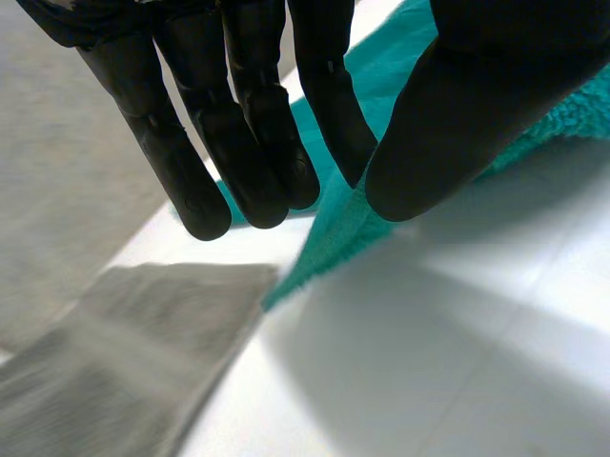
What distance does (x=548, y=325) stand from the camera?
0.128 m

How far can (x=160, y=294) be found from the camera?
31.1cm

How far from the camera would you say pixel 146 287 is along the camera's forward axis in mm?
342

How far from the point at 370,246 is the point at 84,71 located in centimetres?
49.9

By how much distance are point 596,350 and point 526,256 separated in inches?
1.68

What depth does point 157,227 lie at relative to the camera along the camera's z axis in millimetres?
517

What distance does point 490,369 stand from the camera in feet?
0.423

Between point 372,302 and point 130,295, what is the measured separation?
268mm

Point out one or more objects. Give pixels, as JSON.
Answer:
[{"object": "green cloth", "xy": [334, 238]}]

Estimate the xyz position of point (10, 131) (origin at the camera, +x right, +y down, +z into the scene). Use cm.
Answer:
(-37.8, -12.8, 47.5)

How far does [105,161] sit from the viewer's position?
53.4 centimetres

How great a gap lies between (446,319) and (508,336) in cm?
2.3

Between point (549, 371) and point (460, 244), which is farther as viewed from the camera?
point (460, 244)

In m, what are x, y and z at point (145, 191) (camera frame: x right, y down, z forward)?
(-0.245, -0.061, 0.569)

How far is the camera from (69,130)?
19.88 inches

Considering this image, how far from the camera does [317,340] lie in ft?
0.589

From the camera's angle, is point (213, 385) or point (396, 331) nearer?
point (396, 331)

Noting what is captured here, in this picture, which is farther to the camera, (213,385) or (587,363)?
(213,385)
